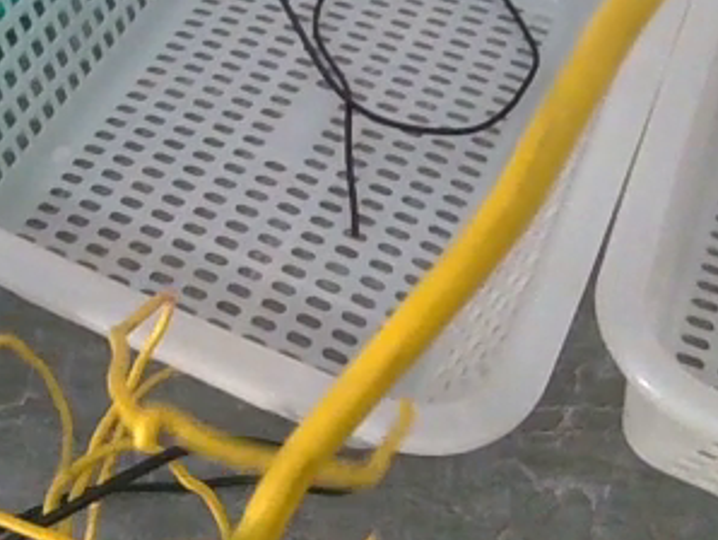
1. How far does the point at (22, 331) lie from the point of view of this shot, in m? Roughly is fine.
The depth is 0.37 metres.
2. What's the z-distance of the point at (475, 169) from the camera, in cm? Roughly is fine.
Close to 44 centimetres.
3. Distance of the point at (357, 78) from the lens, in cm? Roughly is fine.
The point at (357, 78) sits about 46 centimetres away.
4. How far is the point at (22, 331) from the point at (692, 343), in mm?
Just about 271 millimetres.
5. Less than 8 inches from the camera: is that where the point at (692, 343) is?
No.
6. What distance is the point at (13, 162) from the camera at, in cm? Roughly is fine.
It's 40 centimetres away.
